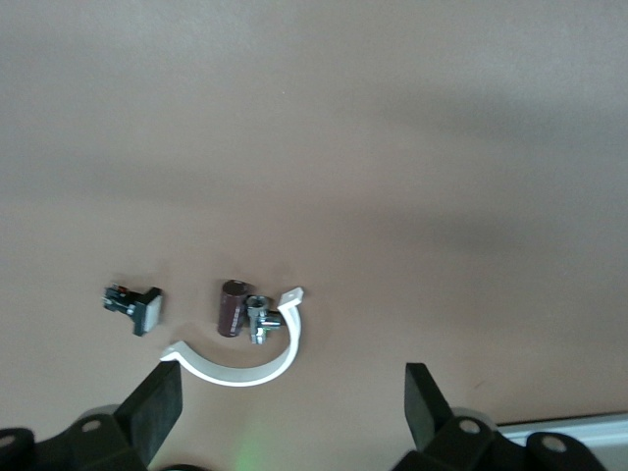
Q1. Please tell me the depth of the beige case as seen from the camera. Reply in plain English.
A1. No beige case in view, so I can't say.

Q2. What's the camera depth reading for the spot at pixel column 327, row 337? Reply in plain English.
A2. The depth of the spot at pixel column 327, row 337 is 18.3 in.

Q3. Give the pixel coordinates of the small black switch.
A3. column 137, row 304

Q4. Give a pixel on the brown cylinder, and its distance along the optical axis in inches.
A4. column 232, row 306, 16.5 in

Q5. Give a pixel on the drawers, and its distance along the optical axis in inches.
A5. I don't see any drawers in this image.

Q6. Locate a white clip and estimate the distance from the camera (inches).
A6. column 243, row 377, 19.0 in

